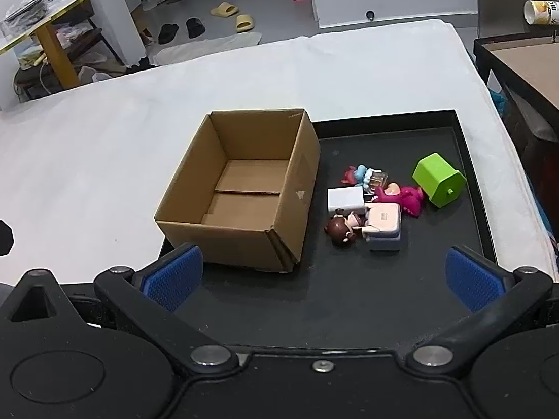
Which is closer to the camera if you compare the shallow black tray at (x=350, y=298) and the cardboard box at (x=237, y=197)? the shallow black tray
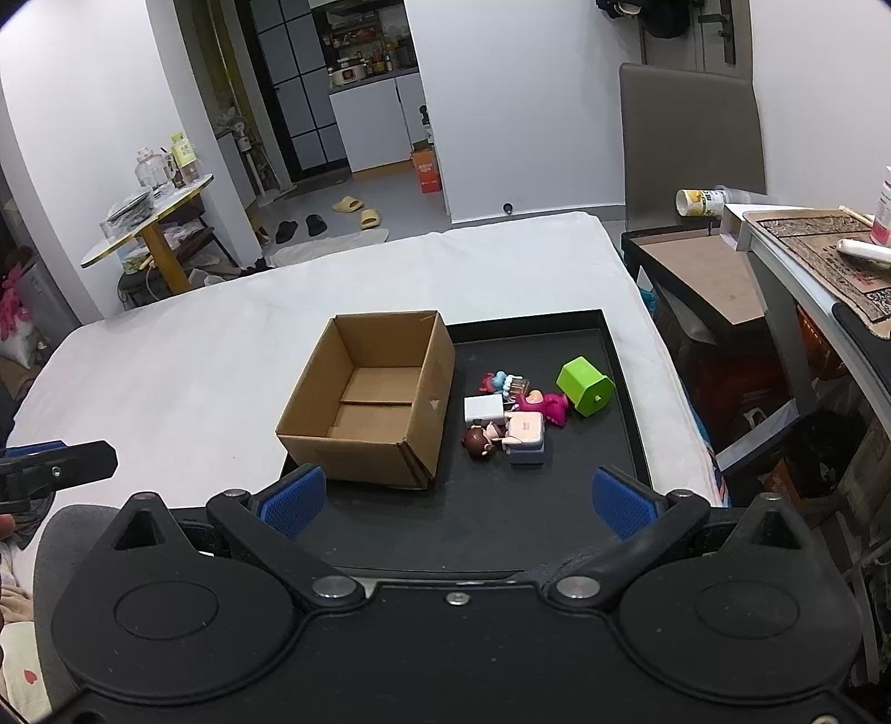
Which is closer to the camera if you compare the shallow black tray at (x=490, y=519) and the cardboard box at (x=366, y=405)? the shallow black tray
